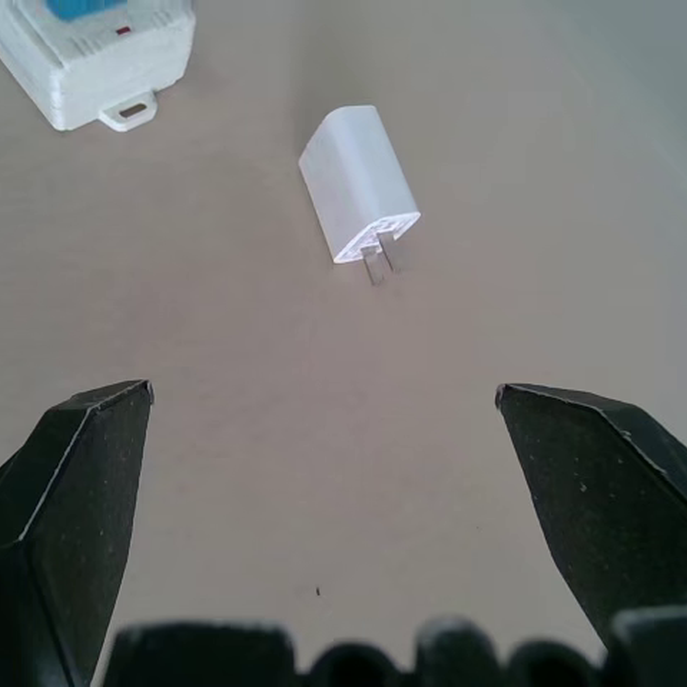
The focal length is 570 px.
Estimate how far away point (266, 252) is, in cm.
23.6
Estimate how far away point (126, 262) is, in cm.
21.1
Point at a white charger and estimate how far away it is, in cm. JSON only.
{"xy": [362, 199], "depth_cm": 21.2}
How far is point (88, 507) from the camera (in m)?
0.072
